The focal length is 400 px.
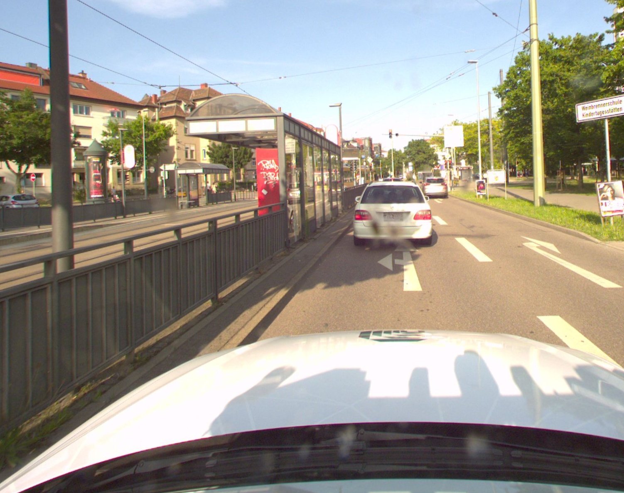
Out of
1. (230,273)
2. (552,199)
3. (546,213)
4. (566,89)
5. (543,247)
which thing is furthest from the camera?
(566,89)

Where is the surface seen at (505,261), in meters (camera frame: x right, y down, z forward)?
(3.50, 0.30, 6.88)

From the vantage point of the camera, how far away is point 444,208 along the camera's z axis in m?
19.3

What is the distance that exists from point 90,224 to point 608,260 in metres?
20.0

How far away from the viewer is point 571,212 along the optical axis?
41.2 feet

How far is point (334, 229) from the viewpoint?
1134 cm

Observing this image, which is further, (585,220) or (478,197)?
(478,197)

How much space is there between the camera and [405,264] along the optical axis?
754 cm

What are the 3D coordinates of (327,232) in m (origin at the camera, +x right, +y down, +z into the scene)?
(0.49, -0.37, 10.81)

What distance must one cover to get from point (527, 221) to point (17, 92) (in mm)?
56734

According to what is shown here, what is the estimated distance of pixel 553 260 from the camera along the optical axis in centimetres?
673

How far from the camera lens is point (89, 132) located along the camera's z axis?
5645 centimetres

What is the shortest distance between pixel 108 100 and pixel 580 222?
200ft

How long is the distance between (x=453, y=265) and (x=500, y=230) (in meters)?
4.77

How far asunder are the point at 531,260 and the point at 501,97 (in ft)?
89.5

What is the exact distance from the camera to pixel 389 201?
8.15 meters

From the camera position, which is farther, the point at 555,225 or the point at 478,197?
the point at 478,197

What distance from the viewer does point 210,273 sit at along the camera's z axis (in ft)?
15.8

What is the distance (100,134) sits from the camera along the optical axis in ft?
188

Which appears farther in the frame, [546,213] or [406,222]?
[546,213]

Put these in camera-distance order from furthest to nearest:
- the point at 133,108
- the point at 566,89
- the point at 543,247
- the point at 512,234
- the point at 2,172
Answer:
the point at 133,108
the point at 2,172
the point at 566,89
the point at 512,234
the point at 543,247

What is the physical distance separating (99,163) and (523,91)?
34.6 meters

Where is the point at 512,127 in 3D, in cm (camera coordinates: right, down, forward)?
(1627, -928, 2926)
